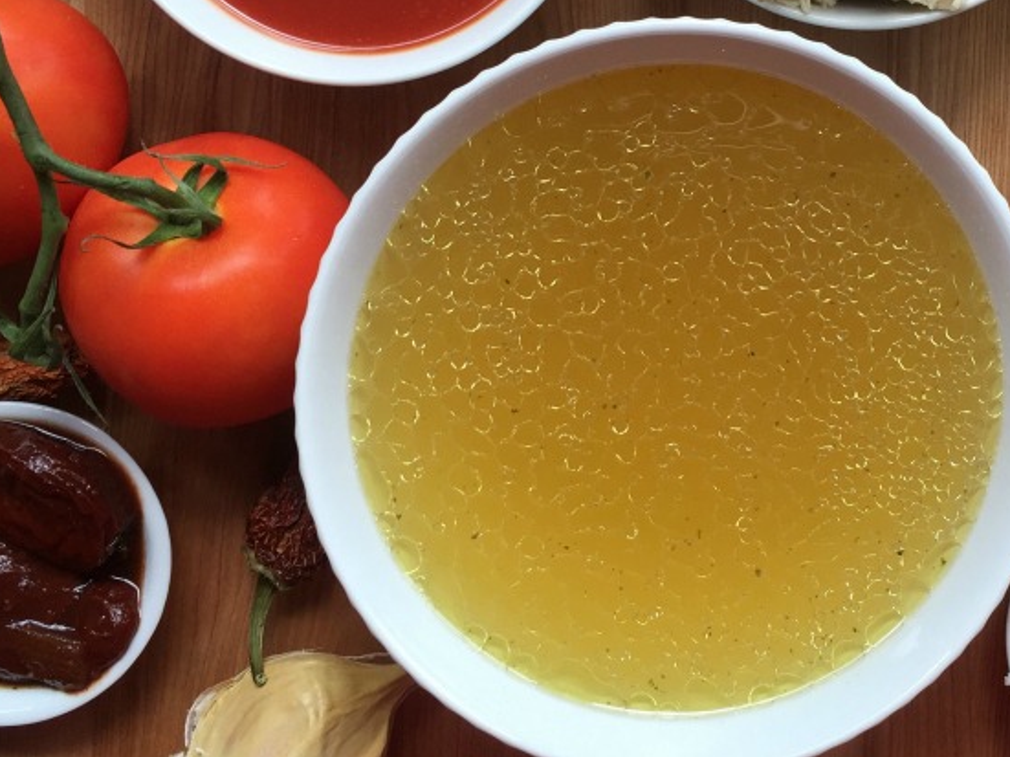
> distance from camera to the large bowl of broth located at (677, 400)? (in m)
0.401 meters.
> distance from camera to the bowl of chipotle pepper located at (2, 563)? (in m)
0.418 meters.
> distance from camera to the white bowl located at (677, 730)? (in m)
0.405 meters.
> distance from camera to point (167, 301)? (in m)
0.391 meters.
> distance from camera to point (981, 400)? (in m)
0.405 meters.
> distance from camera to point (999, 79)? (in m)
0.454 meters.
